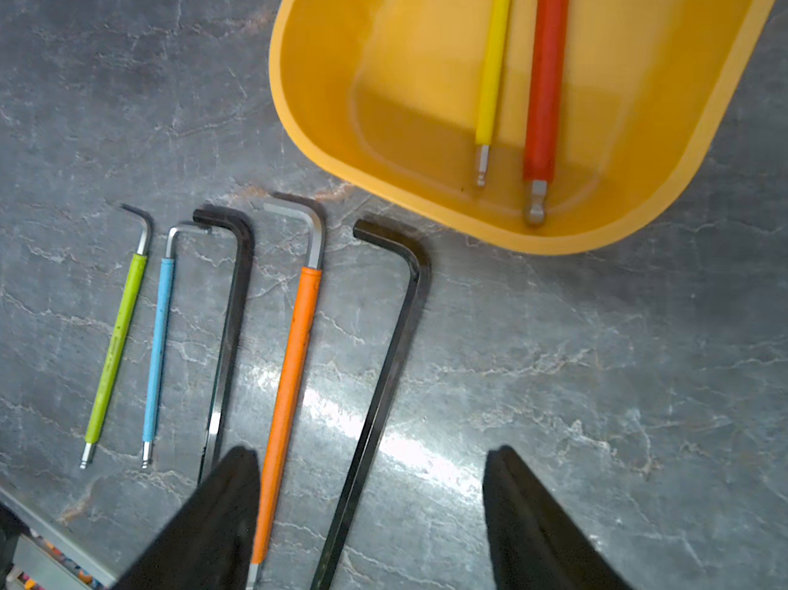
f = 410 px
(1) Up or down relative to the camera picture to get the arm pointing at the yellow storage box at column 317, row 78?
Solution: up
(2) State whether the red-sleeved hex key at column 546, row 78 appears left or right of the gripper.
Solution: right
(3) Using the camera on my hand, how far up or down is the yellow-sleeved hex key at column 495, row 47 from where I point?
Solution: up: 79 mm
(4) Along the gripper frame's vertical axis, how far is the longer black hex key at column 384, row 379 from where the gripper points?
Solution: down: 67 mm
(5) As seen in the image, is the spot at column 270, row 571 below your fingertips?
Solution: yes
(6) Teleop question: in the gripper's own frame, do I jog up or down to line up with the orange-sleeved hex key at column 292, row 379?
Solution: down
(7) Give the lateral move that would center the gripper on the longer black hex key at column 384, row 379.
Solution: right: 10 mm
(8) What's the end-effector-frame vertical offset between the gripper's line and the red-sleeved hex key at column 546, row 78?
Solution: up: 68 mm
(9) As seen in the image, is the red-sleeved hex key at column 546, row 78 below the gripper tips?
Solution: no
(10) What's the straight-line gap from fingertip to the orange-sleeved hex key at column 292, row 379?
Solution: ~138 mm
